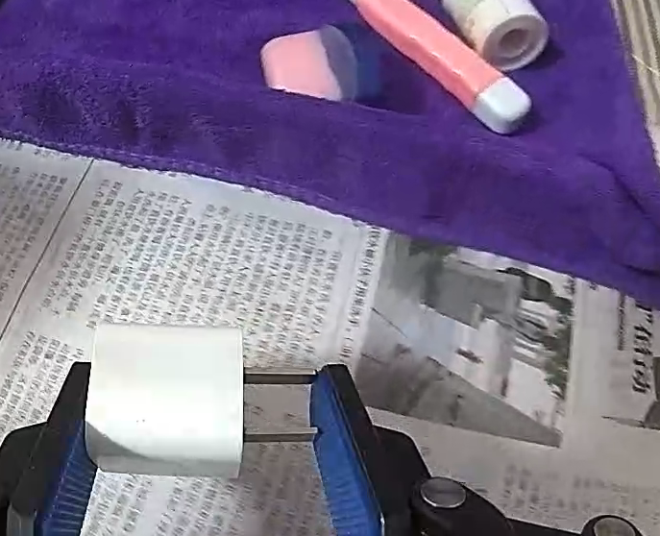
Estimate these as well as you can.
Estimate the camera's range to pixel 656,7. Roughly is fine. Write numbers in words. -> nine inches
Please give distance of the white charger near 163,401 from the purple towel near 198,36. Roughly is fine. Write numbers in words. -> six inches
From where the camera stands, is the purple towel near 198,36 or the white charger near 163,401 closer? -> the white charger
Could you estimate how far pixel 292,11 is from the camera? Roughly is fine. Write numbers in words. -> eight inches
